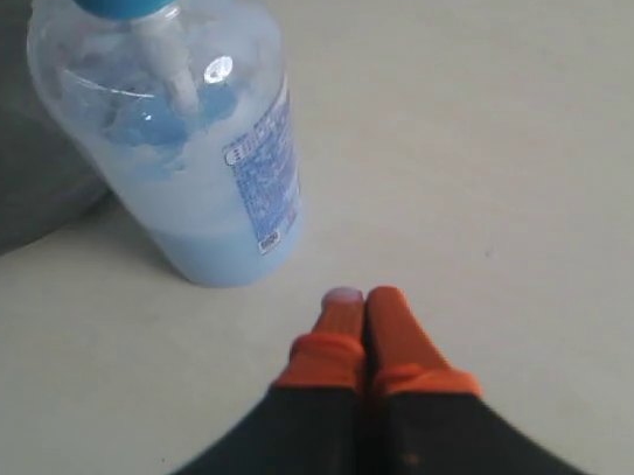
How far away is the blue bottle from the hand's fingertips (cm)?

roughly 11.1 centimetres

